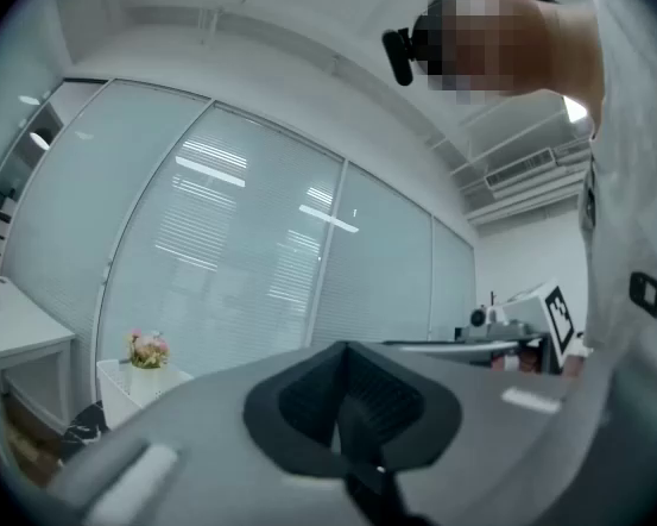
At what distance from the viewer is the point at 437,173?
192.2 centimetres

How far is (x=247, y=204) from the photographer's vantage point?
3.095ft

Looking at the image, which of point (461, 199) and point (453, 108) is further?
point (461, 199)

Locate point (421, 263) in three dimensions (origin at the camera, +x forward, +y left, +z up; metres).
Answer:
(1.461, -0.815, -0.010)

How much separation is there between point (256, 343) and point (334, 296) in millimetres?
511

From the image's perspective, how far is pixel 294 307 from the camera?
972 mm

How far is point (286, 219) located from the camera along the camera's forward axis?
1030 mm

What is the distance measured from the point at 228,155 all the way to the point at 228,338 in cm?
104.8

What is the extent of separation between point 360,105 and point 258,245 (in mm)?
1835

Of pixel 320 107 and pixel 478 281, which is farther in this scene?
pixel 478 281

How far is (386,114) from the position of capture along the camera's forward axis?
66.27 inches

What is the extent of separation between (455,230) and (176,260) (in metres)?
2.561

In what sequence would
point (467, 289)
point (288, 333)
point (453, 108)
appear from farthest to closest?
1. point (467, 289)
2. point (453, 108)
3. point (288, 333)

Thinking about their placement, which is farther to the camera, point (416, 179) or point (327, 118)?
point (416, 179)

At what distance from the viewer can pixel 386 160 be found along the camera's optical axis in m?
1.497

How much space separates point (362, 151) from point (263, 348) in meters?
1.632

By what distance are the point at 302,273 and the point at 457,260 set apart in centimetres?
180.9

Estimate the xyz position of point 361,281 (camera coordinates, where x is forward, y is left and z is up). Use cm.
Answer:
(117.3, -22.1, -12.4)

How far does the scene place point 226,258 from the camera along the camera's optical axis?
0.859 m

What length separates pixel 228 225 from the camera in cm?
88.4

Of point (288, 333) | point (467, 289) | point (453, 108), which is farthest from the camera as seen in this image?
point (467, 289)

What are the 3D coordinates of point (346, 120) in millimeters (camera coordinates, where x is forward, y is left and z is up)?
(1363, -153, 1303)

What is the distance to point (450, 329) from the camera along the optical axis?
1.536 metres
